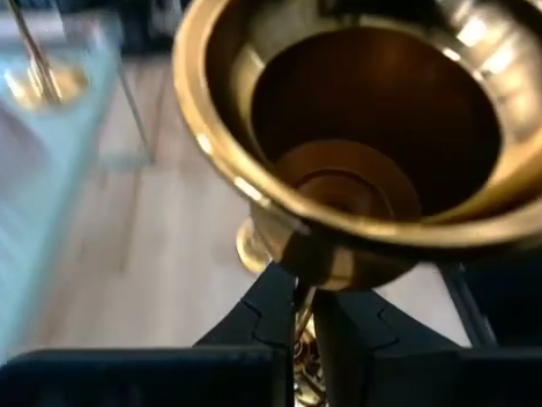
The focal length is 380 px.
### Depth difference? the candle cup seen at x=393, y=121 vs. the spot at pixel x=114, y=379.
45 mm

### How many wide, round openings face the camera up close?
There is one wide, round opening close to the camera.

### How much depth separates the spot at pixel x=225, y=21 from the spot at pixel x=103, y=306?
275 mm

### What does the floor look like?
The floor is pale and looks like wood planks.

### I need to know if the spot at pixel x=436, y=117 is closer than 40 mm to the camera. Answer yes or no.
no

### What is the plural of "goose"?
The plural of "goose" is "geese".

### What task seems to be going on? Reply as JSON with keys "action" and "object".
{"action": "holding or moving", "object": "shiny gold metal cup-shaped item"}

